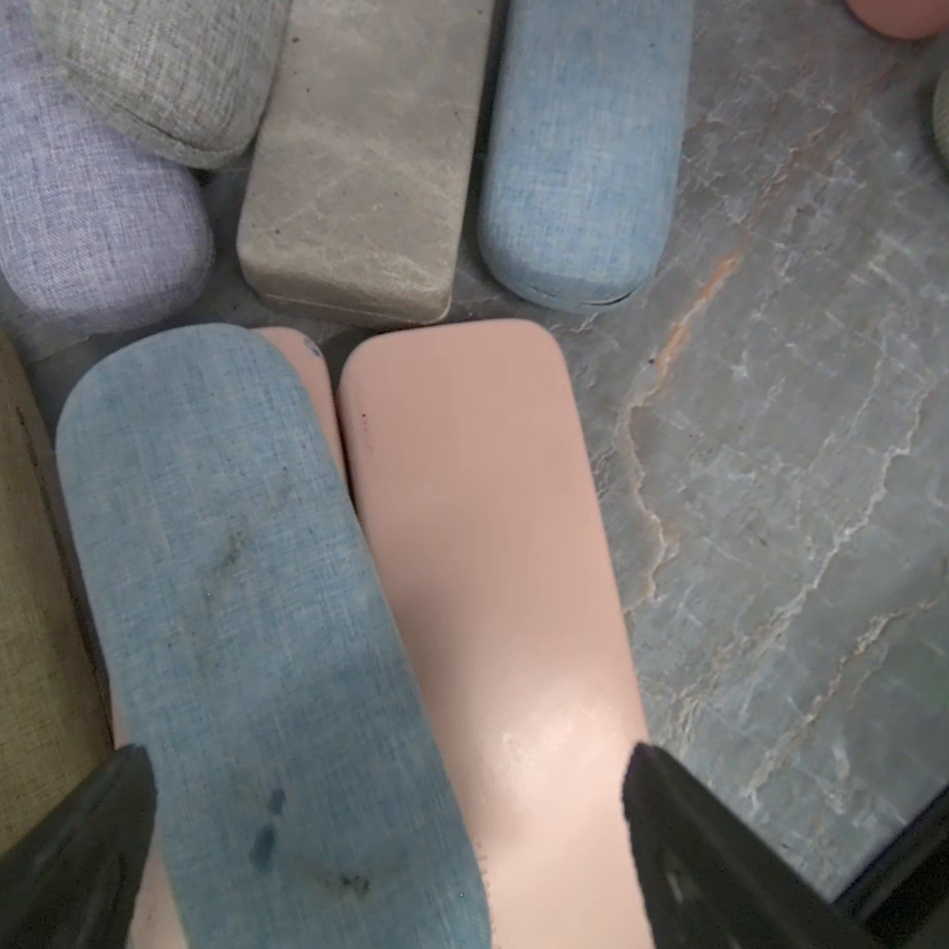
teleop check: sideways distance from claw to the blue fabric case near 600,21 (meters)? Answer: right 0.067
image from the wrist: is it up or down to get on the blue fabric case near 600,21 Answer: up
Along the approach vector, what's the offset from the TCP to the blue fabric case near 600,21 (meters)? Digits only. Answer: 0.160
